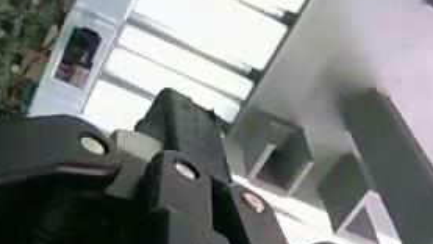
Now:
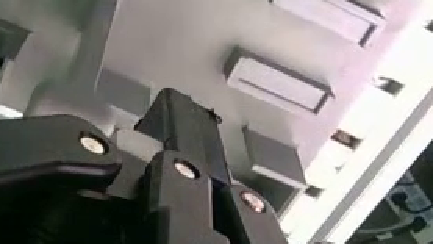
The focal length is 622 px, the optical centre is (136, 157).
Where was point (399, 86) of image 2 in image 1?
out of view
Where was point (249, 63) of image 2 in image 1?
out of view
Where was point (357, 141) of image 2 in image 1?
out of view
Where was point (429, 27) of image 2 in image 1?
out of view
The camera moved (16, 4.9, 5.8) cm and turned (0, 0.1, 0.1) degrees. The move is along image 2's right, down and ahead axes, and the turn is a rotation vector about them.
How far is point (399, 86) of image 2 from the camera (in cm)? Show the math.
In image 1: out of view, so can't triangulate
Depth by eye ≈ 35.0 cm
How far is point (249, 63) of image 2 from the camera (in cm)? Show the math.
In image 1: out of view, so can't triangulate
Depth by eye ≈ 32.4 cm
